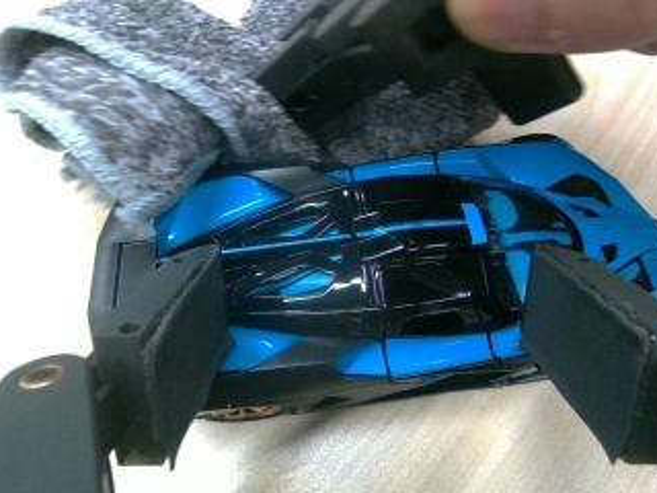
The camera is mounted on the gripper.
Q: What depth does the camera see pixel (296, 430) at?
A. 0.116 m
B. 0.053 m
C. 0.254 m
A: A
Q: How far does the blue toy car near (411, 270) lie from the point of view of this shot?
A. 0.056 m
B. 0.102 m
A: B
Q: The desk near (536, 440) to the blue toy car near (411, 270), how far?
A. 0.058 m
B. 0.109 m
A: A
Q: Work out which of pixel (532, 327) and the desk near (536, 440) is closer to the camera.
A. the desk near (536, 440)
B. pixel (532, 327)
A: B
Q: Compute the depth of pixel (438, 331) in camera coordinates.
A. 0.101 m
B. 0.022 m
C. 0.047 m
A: A
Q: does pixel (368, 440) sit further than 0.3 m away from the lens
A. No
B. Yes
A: A
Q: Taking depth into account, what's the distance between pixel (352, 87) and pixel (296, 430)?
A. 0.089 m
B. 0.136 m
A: A
